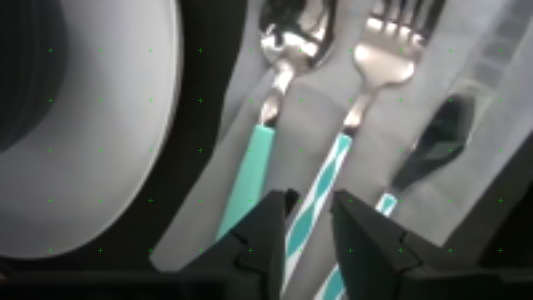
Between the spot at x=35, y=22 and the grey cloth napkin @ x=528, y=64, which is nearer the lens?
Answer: grey cloth napkin @ x=528, y=64
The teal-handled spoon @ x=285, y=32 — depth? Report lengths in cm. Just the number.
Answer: 16.0
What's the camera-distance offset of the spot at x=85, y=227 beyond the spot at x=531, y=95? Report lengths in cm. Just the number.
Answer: 7.8
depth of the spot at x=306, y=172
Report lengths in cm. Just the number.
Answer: 16.8
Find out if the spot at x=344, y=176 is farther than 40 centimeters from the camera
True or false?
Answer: False.
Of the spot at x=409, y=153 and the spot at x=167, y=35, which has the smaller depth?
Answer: spot at x=409, y=153
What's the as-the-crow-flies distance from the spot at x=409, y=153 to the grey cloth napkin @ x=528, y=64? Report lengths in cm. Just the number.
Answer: 6.0
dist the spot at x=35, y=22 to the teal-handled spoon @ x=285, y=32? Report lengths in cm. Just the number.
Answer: 11.3
